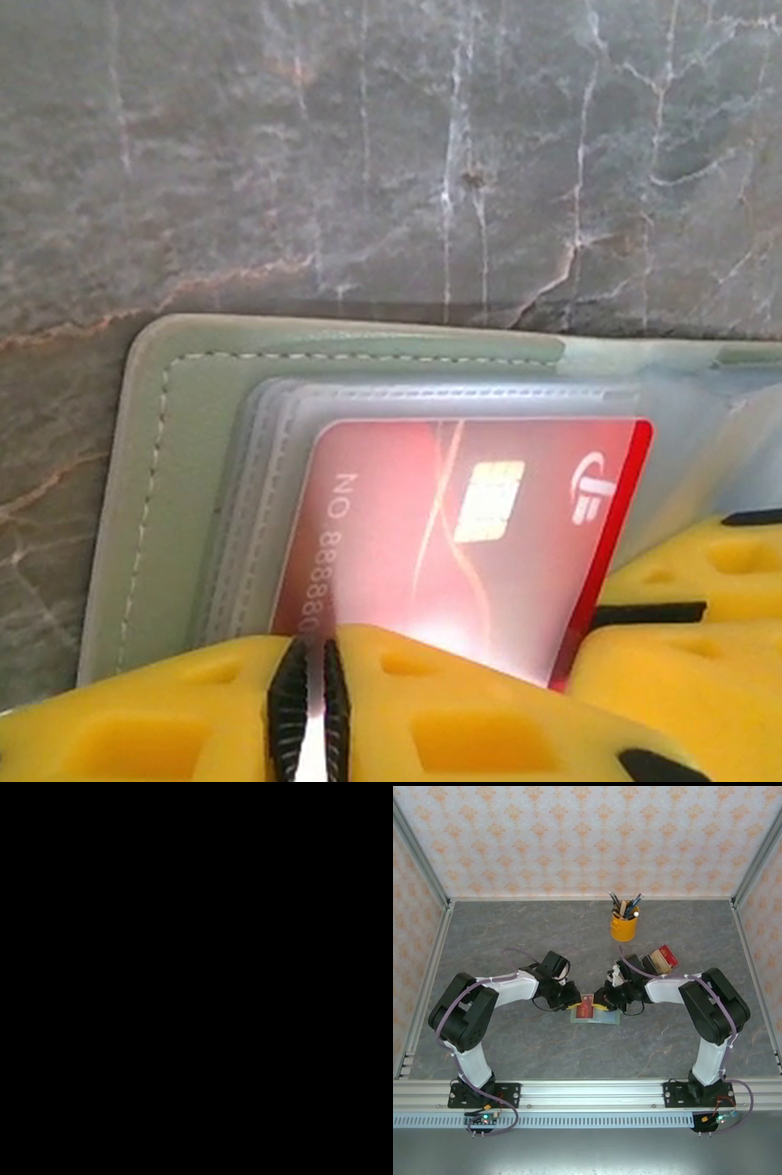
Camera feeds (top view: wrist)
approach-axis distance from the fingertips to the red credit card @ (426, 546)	0.8 cm
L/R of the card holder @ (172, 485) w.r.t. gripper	left
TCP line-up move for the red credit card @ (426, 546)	right 1.5 cm, up 1.1 cm
